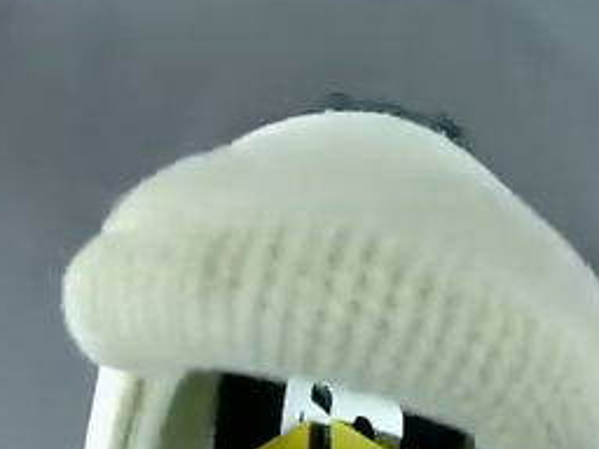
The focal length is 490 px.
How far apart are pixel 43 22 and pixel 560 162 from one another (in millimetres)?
186

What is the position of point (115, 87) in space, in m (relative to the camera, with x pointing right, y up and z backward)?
(-0.061, 0.045, -0.150)

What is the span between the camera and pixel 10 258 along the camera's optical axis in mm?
149

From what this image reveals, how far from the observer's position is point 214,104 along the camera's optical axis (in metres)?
0.146

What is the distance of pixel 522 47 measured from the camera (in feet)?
0.456

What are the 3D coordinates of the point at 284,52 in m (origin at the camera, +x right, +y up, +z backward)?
(-0.005, 0.053, -0.145)

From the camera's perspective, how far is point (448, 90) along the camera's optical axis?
0.140 meters

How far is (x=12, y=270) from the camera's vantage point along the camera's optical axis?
5.86 inches

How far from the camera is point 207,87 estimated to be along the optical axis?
0.147 m

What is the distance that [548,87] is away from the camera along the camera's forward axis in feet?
0.450

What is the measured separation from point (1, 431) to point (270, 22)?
17.2 cm

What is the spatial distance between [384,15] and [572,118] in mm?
68

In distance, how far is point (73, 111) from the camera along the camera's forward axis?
15.1cm

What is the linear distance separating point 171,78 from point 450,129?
0.286 feet

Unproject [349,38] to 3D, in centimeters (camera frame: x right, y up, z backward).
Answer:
(1.5, 5.8, -14.4)

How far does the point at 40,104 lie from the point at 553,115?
17.1cm

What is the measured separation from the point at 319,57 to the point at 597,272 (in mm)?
109

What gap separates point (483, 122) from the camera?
0.454 feet
